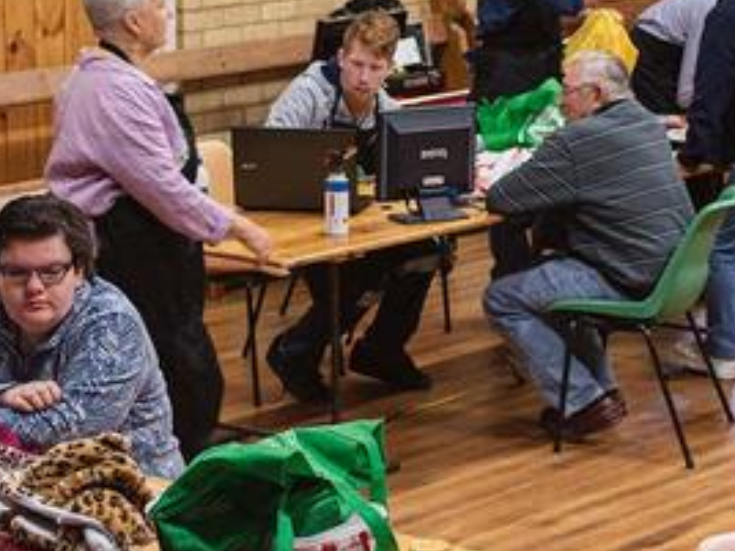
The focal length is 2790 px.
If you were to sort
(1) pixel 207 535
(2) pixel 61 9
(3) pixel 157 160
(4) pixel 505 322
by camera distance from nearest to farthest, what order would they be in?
(1) pixel 207 535
(3) pixel 157 160
(4) pixel 505 322
(2) pixel 61 9

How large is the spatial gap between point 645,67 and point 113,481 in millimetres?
5698

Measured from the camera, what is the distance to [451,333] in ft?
34.3

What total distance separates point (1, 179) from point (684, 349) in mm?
2750

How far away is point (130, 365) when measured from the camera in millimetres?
5728

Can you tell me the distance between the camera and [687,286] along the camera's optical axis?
866cm

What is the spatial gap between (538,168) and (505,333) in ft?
1.91

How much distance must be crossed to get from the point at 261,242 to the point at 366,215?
0.90 metres

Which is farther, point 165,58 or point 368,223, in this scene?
point 165,58

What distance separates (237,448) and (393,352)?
5.02 meters

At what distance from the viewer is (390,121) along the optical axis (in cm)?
874

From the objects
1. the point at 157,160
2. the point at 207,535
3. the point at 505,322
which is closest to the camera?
the point at 207,535

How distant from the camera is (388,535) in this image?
4.67 m

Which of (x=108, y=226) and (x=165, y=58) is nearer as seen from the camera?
(x=108, y=226)

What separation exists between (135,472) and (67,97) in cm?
263

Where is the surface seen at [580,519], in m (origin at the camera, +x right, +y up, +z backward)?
(0.62, -0.71, -8.07)

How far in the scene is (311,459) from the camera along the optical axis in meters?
4.56

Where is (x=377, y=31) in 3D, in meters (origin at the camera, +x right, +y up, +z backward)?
(0.03, 0.77, -8.84)

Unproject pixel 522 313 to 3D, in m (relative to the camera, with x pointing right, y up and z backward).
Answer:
(0.49, -0.12, -8.85)

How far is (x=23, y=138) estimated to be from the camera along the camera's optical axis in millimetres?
10779

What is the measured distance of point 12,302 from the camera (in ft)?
18.8

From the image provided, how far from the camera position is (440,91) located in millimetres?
11710

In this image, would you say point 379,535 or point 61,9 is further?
point 61,9
